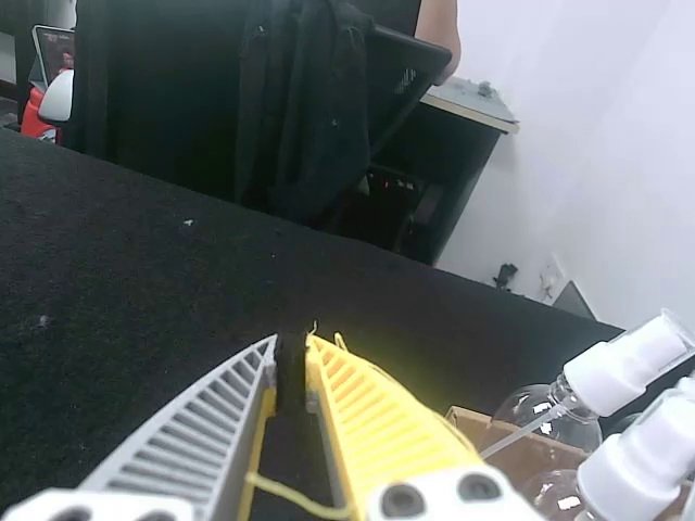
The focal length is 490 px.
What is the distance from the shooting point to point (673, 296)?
108.3 cm

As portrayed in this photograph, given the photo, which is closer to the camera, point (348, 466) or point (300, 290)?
point (348, 466)

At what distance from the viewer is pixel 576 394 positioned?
0.620 ft

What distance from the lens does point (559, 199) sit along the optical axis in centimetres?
184.0

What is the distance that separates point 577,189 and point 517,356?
1556 mm

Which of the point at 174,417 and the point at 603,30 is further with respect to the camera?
the point at 603,30

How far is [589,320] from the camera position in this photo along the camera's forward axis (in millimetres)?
500

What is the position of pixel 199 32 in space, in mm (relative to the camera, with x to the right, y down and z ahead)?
(-169, -274, 613)

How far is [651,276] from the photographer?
1.191 m

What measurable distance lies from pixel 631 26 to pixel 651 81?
0.246 m

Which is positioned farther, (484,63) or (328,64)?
(484,63)

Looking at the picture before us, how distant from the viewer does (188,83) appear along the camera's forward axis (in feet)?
2.153

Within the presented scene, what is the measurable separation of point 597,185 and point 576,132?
0.249 meters

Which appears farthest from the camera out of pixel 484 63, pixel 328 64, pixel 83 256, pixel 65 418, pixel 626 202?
pixel 484 63

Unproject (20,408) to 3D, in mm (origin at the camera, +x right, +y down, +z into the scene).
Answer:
(-155, 77, 242)

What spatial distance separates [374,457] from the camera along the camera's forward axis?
8.8 cm

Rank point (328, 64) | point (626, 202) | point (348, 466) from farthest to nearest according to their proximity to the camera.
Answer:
point (626, 202), point (328, 64), point (348, 466)

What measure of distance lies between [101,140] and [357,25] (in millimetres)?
419

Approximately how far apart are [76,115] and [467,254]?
5.533 feet

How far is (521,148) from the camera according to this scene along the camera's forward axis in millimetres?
1896

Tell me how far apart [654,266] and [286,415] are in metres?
1.204

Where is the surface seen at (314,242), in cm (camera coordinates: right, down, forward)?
(-2.0, -1.0, 46.1)

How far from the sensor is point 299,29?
0.568m
